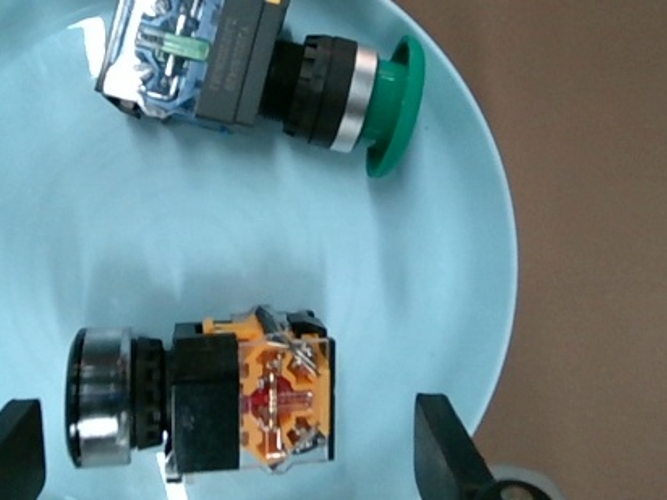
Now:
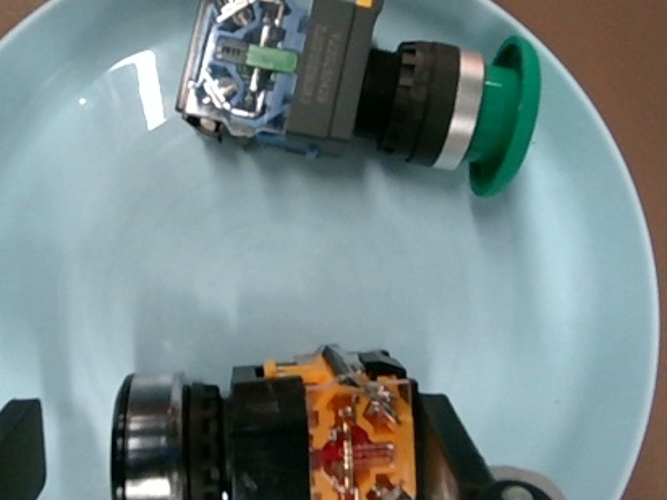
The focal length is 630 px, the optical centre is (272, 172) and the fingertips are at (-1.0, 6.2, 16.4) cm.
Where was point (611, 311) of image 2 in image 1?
[479, 280]
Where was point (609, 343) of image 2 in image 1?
[476, 306]
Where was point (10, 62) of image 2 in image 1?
out of view
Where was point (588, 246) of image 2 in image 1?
[466, 223]
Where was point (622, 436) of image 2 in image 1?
[481, 382]
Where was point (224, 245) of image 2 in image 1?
[143, 210]
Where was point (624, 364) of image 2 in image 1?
[486, 324]
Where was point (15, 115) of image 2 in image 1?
out of view
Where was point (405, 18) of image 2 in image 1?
[316, 8]
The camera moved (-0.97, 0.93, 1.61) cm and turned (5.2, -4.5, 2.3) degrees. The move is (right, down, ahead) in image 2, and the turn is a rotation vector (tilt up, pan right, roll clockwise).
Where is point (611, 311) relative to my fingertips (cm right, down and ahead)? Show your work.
Match in image 1: (479, 280)
Lens distortion: small
With the camera's turn undone = (479, 280) rotated by (-5.2, 4.5, -2.3) degrees = (546, 334)
Shift in x = 546 - 611 = -65 px
Pixels from centre = 546 - 272 = 274 px
Depth = (focal length · move right - pixels from centre · move ahead) / shift = (630 · (-0.97) - 274 · 1.61) / (-65) = (-611.1 - 441.14) / (-65) = -1052.24 / (-65) = 16.2 cm
Right of the camera = (x - centre x) · depth / focal length = (611 - 272) · 16.2 / 630 = 8.7 cm
Down from the camera = (y - centre y) · depth / focal length = (311 - 172) · 16.2 / 630 = 3.6 cm
From the fingertips = (right, down, depth) - fingertips = (8.7, 3.6, 16.2) - (-1.0, 6.2, 16.4) = (9.7, -2.6, -0.2) cm
If I closed now, would that point be between the fingertips? no
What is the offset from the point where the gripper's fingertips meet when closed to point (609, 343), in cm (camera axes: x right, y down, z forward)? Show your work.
Match in image 1: (476, 306)
Lens distortion: small
With the camera's turn undone = (476, 306) rotated by (-5.2, 4.5, -2.3) degrees = (545, 362)
Shift in x = 545 - 609 = -64 px
Pixels from centre = 545 - 272 = 273 px
Depth = (focal length · move right - pixels from centre · move ahead) / shift = (630 · (-0.97) - 273 · 1.61) / (-64) = (-611.1 - 439.53) / (-64) = -1050.63 / (-64) = 16.4 cm
Right of the camera = (x - centre x) · depth / focal length = (609 - 272) · 16.4 / 630 = 8.8 cm
Down from the camera = (y - centre y) · depth / focal length = (343 - 172) · 16.4 / 630 = 4.5 cm
From the fingertips = (right, down, depth) - fingertips = (8.8, 4.5, 16.4) - (-1.0, 6.2, 16.4) = (9.8, -1.7, 0.0) cm
If I closed now, would that point be between the fingertips? no
